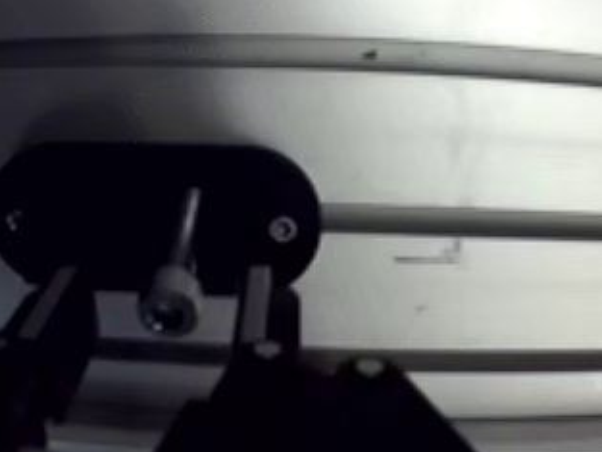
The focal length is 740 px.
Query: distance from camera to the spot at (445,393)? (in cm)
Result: 24.7 centimetres
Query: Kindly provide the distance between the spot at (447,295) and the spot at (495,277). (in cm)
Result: 1.6 centimetres
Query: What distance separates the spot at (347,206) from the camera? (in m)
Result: 0.225 metres
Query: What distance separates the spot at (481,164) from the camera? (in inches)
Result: 8.5 inches
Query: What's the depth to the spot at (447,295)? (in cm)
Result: 23.2 centimetres
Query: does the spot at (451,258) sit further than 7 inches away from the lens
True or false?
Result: True
